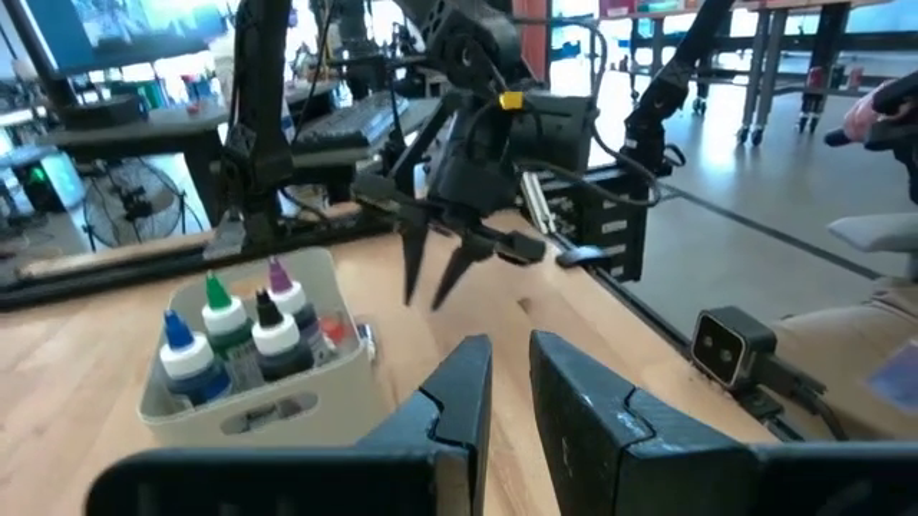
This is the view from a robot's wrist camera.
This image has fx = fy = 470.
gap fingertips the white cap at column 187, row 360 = 24cm
